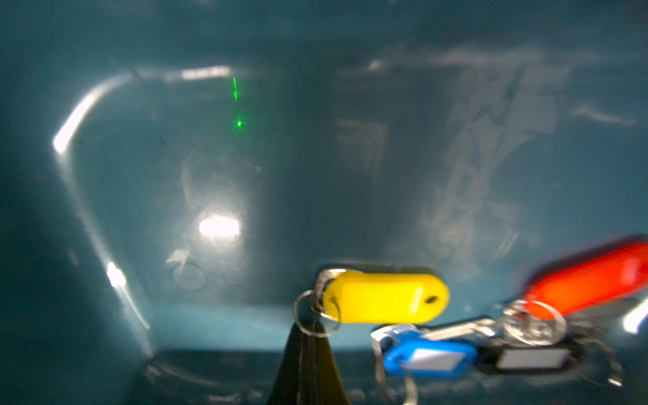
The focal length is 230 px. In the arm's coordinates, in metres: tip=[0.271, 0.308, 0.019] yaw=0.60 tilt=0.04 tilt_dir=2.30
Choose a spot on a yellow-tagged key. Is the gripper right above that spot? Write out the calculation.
Yellow-tagged key: pixel (363, 297)
Going straight down, the gripper lands at: (316, 327)
Error right in the picture ~ 0.018 m
Error up in the picture ~ 0.019 m
Picture right, in the arm's axes = (cos(yaw), sin(yaw)) = (cos(0.60), sin(0.60)) = (0.825, 0.565)
Picture up, in the arm's axes = (-sin(yaw), cos(yaw)) = (-0.565, 0.825)
Move = error right * picture right + error up * picture up = 0.018 * (0.825, 0.565) + 0.019 * (-0.565, 0.825) = (0.004, 0.026) m
New position = tip + move = (0.271, 0.308) + (0.004, 0.026) = (0.275, 0.334) m
Length of the move = sqrt(0.004**2 + 0.026**2) = 0.026 m
Lined up (within 0.02 m)? 0.026 >= 0.02, so no
